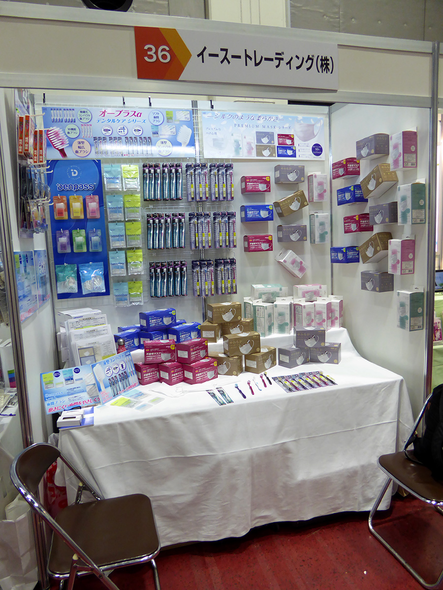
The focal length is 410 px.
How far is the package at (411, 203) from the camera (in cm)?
215.4
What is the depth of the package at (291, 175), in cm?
286.3
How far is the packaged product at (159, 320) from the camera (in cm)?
256.7
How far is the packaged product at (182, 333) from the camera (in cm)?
256.9
